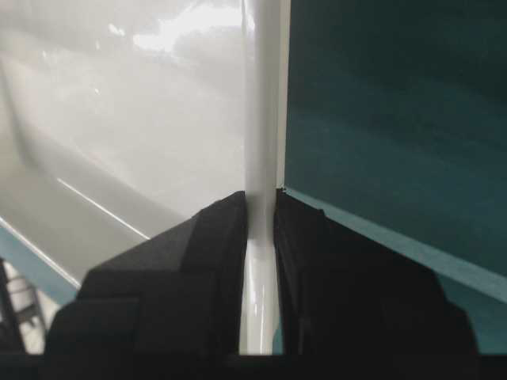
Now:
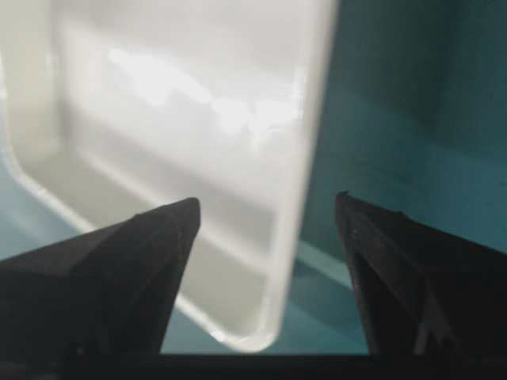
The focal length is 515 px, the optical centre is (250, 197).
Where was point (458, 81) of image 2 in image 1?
out of view
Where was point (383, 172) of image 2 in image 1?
[447, 131]
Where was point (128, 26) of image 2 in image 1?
out of view
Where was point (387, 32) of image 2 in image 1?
out of view
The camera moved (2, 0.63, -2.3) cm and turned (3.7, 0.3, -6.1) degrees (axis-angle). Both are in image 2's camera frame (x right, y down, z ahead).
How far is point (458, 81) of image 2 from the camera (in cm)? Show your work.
Match in image 1: out of view, so can't triangulate
Depth ≈ 19.3 cm
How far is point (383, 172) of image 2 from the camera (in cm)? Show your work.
Match in image 1: (447, 131)
Lens distortion: small
Corrected for the turn = (447, 131) rotated by (-3.7, -0.3, 6.1) degrees = (447, 186)
Shift in x = 447 − 383 = 64 px
Pixels from centre = 447 − 250 = 197 px
Depth = (focal length × move right − pixels from centre × move ahead) ÷ shift = (515 × 2 − 197 × (-2.3)) ÷ 64 = (1030 − (-453.1)) ÷ 64 = 1483.1 ÷ 64 = 23.2 cm
